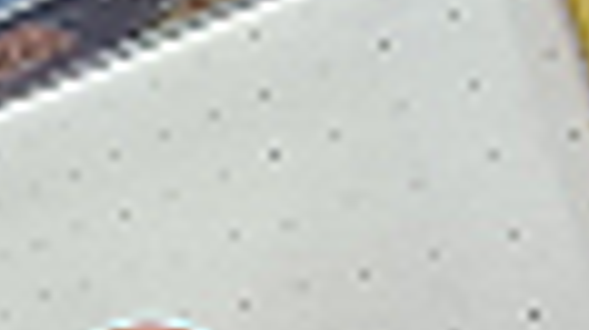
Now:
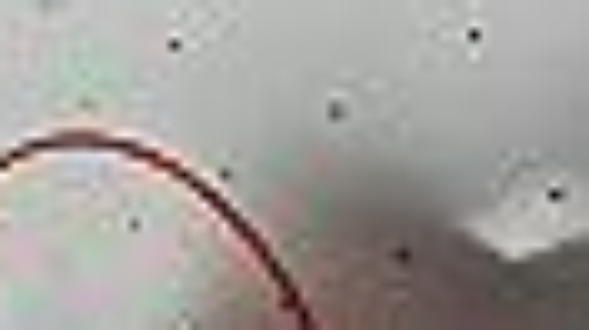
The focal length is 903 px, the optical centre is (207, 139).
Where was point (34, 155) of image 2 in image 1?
out of view
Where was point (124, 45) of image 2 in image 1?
[214, 293]
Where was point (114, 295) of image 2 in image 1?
out of view
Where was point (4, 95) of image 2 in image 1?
[138, 295]
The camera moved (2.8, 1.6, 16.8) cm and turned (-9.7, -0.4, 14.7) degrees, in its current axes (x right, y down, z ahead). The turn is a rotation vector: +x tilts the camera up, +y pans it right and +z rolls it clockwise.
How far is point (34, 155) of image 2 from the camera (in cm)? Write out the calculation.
Same point in image 1: out of view, so can't triangulate
Estimated depth: about 19.1 cm
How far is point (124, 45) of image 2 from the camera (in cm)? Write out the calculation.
Same point in image 1: (214, 293)
Lens distortion: small
Without the rotation = (214, 293) rotated by (9.7, 0.4, -14.7) degrees = (239, 133)
Parallax in x = 239 - 124 = 115 px
Pixels from centre = 239 - 207 = 32 px
Depth = (focal length * move right - pixels from centre * move ahead) / parallax = (903 * 2.8 - 32 * 16.8) / 115 = (2528.4 - 537.6) / 115 = 1990.8 / 115 = 17.3 cm
